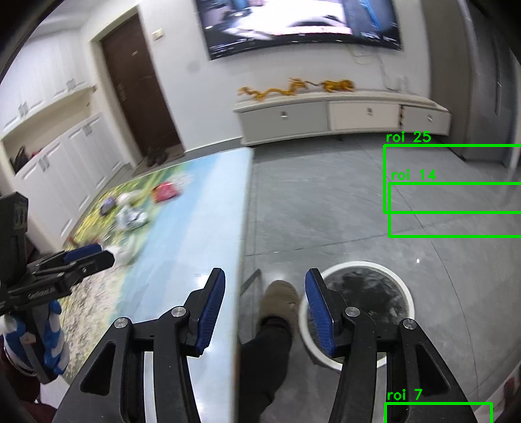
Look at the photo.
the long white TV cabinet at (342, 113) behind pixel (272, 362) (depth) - 880 mm
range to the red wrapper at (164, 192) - 379 mm
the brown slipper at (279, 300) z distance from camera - 599 mm
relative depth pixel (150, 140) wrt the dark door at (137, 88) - 515 mm
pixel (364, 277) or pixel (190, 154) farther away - pixel (190, 154)
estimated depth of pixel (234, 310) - 200 mm
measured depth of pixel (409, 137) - 1365 mm
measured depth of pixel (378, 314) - 386 mm
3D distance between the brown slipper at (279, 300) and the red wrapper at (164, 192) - 454 mm
